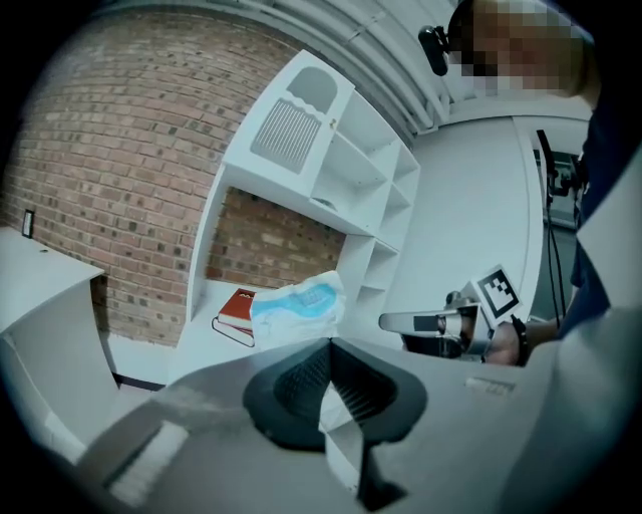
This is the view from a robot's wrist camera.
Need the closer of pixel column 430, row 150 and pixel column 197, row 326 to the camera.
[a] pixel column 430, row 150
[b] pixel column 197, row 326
b

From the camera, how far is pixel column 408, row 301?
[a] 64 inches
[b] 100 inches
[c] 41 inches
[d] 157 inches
c

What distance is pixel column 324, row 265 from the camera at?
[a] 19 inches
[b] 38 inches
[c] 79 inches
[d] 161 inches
b

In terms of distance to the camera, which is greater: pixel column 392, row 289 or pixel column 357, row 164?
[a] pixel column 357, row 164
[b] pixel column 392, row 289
b

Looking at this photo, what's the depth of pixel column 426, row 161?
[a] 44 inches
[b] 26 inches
a

